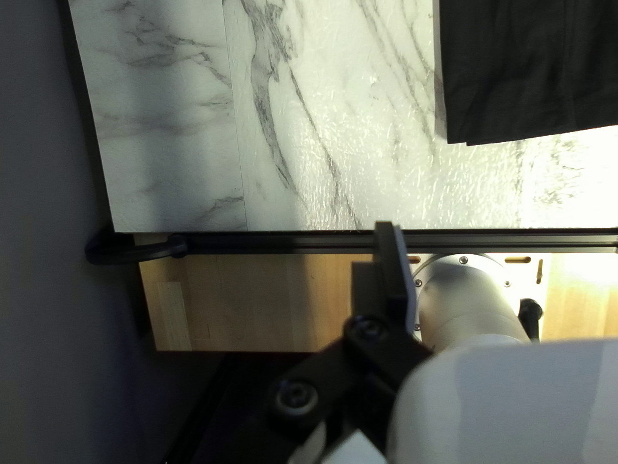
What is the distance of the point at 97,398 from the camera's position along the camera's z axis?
0.554 meters

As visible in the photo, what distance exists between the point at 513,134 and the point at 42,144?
45.6cm

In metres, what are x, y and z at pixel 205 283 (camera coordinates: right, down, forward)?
(-0.124, 0.063, 0.569)

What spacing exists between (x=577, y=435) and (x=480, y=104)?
41.8cm

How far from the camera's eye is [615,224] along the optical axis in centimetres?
46.4

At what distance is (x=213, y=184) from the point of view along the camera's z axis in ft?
1.699

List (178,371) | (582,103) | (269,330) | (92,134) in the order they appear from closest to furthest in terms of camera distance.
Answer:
1. (582,103)
2. (92,134)
3. (269,330)
4. (178,371)

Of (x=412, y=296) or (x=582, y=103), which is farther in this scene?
(x=582, y=103)

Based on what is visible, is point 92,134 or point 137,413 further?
point 137,413

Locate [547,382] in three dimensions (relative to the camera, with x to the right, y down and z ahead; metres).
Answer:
(0.036, 0.023, 0.068)

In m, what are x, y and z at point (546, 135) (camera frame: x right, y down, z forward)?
(0.227, -0.092, 0.433)

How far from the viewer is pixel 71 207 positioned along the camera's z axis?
0.509 meters

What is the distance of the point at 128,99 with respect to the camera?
50.2cm

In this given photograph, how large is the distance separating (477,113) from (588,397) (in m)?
0.410

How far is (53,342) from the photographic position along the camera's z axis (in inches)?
19.16

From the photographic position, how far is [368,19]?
1.447 ft

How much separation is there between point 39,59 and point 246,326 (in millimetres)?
355

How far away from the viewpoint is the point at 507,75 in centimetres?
42.4

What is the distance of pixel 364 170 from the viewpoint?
19.19 inches

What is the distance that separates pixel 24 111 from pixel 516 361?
1.628ft

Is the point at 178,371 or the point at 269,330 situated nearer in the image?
the point at 269,330

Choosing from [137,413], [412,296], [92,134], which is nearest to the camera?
[412,296]

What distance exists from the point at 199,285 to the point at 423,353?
50.8 centimetres
